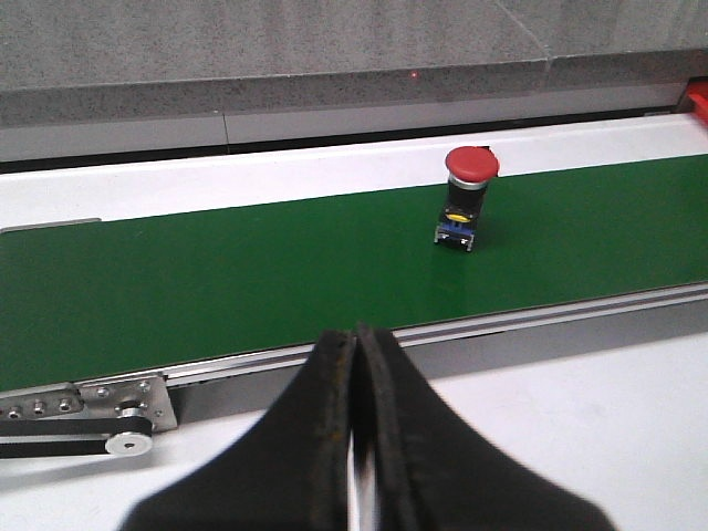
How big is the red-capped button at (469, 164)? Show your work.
Real size ≈ 3.5 cm
Edges: (446, 164), (498, 164)
Apparent size = 498 - 446 = 52 px
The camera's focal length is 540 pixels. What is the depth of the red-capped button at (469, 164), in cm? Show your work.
Distance = focal length · real size / apparent size = 540 · 3.5 / 52 = 36.3 cm
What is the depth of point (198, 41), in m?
0.623
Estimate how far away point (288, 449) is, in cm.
7.1
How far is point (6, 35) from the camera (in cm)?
61.6
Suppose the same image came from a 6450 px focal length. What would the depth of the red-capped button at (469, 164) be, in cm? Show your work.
Distance = focal length · real size / apparent size = 6450 · 3.5 / 52 = 434.1 cm
